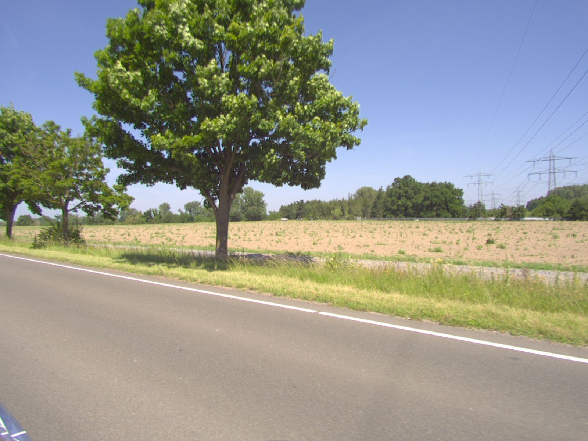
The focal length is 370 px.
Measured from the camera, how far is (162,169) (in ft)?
46.1

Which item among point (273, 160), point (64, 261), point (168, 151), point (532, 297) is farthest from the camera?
point (64, 261)

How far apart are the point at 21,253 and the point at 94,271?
12.3 meters

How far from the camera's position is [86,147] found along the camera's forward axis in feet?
73.3

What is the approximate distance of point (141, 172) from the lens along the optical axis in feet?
47.7

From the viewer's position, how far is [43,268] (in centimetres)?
1301

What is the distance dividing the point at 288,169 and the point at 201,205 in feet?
11.8

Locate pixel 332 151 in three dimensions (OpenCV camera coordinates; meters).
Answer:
(1.18, -2.10, 11.45)

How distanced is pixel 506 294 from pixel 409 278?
2487 mm

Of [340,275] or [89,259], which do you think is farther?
[89,259]

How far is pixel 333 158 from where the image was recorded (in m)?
12.9

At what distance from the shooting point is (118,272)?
11.8m

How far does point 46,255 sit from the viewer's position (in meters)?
18.9

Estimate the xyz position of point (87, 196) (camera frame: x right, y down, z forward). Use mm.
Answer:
(-14703, -1689, 25537)

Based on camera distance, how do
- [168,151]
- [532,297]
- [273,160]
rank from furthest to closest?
[168,151]
[273,160]
[532,297]

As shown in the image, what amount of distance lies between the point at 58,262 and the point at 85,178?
12935mm

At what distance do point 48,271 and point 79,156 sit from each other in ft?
42.1

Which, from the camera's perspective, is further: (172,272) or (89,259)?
(89,259)

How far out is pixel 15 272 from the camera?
39.1 feet

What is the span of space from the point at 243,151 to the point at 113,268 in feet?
20.3

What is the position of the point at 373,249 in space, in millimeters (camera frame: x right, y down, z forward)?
(5330, 1879, 24858)

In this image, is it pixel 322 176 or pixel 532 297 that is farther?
pixel 322 176

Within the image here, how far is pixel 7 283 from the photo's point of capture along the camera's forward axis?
9525 millimetres
